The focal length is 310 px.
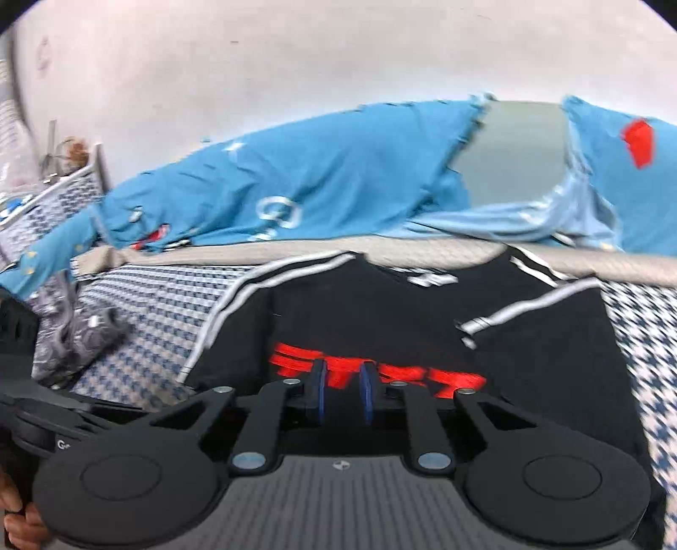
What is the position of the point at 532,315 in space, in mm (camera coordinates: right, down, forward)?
(153, 17, 217)

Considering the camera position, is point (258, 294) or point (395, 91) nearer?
point (258, 294)

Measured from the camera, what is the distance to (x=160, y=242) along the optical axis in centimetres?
56.1

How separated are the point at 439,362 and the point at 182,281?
0.409 meters

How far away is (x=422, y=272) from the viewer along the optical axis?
312mm

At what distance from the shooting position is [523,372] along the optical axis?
19.0 cm

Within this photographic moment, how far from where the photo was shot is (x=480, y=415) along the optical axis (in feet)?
0.237

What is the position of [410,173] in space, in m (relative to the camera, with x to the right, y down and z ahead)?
(0.078, -0.134, 0.328)

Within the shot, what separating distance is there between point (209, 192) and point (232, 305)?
10.41 inches

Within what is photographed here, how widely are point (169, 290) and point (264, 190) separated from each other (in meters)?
0.216

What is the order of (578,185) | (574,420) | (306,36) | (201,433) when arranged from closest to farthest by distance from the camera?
(201,433)
(574,420)
(578,185)
(306,36)

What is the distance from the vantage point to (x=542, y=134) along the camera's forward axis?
254 mm

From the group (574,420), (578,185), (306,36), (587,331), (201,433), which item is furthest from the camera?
(306,36)

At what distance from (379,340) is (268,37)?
0.482 m

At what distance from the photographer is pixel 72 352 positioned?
29.7 cm

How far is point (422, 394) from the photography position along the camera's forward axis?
90 millimetres

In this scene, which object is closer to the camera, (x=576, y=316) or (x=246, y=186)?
(x=576, y=316)

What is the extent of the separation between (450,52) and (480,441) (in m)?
0.435

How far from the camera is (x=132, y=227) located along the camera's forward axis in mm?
614

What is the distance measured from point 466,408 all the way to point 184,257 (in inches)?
21.25

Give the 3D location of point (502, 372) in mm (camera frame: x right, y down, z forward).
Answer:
(113, 55, 195)

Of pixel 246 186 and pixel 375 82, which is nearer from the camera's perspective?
pixel 375 82

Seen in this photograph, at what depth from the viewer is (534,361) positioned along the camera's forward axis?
0.633ft
